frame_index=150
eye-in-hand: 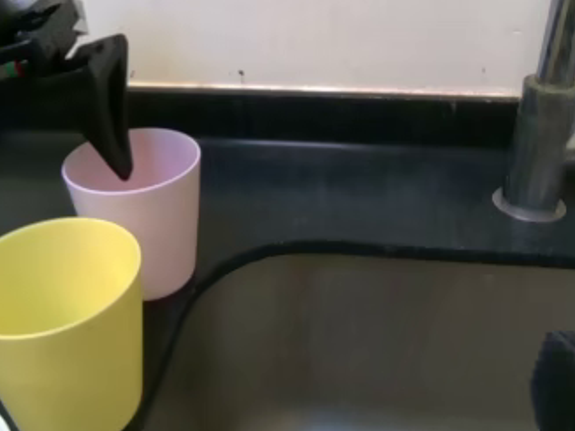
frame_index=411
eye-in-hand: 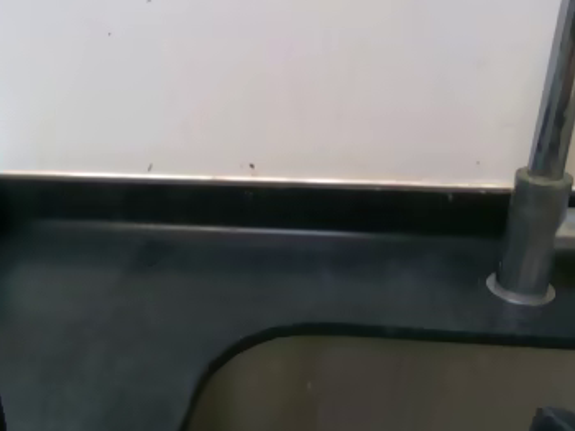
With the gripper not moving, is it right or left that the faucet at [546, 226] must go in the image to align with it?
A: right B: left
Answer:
B: left
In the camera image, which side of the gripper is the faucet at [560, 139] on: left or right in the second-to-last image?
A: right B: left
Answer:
A: right
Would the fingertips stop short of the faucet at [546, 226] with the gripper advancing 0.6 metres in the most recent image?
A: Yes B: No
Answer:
B: No
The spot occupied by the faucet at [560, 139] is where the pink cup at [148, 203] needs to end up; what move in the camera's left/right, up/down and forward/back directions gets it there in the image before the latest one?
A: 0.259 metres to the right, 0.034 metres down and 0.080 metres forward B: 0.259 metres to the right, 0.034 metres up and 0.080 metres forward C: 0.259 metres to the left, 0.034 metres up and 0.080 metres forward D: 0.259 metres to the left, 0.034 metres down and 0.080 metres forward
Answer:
B: 0.259 metres to the right, 0.034 metres up and 0.080 metres forward
